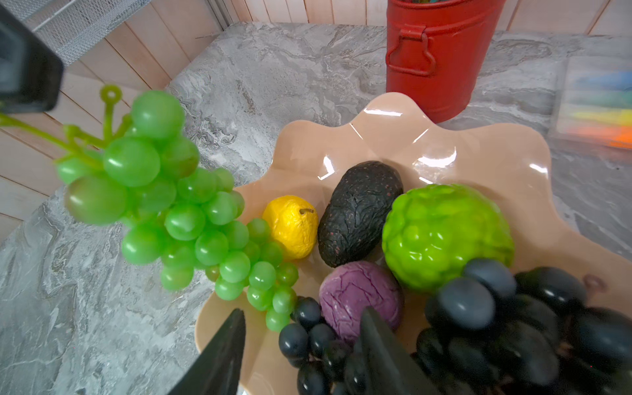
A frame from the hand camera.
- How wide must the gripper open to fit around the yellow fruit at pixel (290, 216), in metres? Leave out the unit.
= 0.039
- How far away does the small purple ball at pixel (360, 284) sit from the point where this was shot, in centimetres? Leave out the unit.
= 14.2
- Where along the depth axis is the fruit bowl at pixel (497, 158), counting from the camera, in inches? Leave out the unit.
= 6.1
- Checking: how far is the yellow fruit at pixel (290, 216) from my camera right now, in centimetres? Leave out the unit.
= 16.7
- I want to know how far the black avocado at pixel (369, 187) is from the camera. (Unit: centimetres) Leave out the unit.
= 16.7
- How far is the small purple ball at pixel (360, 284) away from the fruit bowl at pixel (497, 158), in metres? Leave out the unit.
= 0.127
